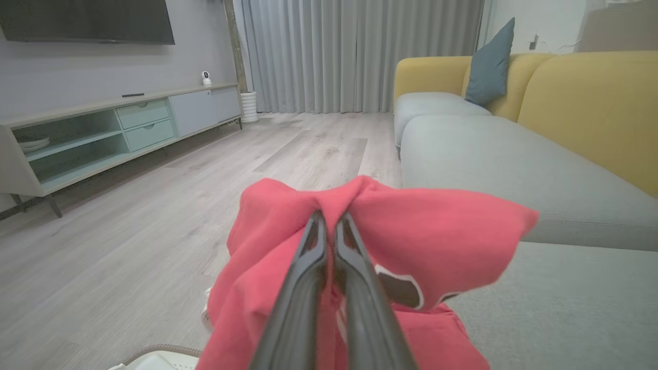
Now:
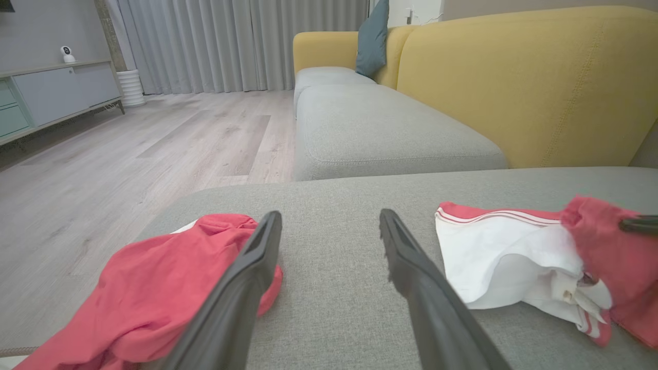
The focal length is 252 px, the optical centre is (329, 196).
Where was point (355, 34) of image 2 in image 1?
[467, 59]
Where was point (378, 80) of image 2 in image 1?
[493, 110]
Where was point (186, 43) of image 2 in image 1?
[296, 69]
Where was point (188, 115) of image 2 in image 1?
[293, 134]
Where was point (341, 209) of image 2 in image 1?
[519, 293]
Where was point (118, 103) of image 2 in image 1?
[238, 119]
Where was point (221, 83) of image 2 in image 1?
[321, 104]
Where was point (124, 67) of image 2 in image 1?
[246, 89]
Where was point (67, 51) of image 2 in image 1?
[206, 75]
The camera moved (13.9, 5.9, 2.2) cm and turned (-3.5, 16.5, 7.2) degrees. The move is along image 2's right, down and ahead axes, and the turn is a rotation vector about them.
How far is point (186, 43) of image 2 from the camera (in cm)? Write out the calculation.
Same point in image 1: (296, 69)
Lens distortion: small
Corrected for the turn = (296, 69) rotated by (3.5, -16.5, -7.2) degrees = (195, 46)
Parallax in x = 195 − 186 = 9 px, too small to triangulate
Estimated depth ≈ 311.0 cm
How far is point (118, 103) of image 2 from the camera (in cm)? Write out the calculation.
Same point in image 1: (238, 119)
Lens distortion: too large to triangulate
Estimated depth ≈ 238.4 cm
